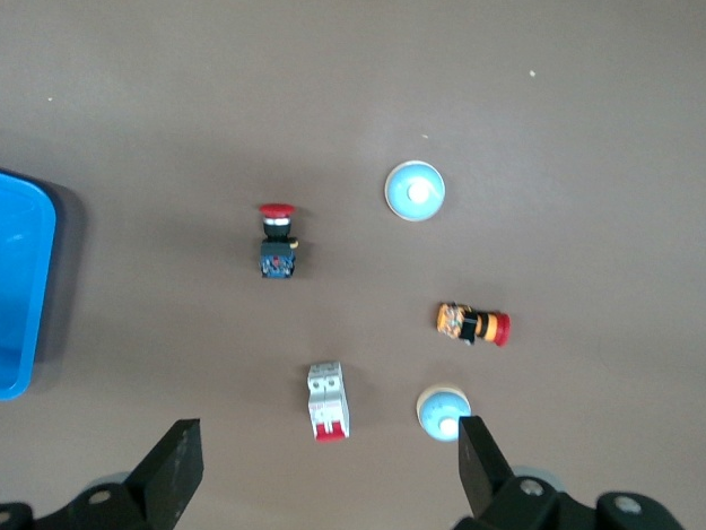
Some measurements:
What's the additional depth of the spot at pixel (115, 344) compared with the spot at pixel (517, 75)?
Estimated 3.0 in.
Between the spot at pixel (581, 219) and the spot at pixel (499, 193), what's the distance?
~3.8 in
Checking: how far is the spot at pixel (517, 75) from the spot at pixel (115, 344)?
They're about 21.7 in apart.
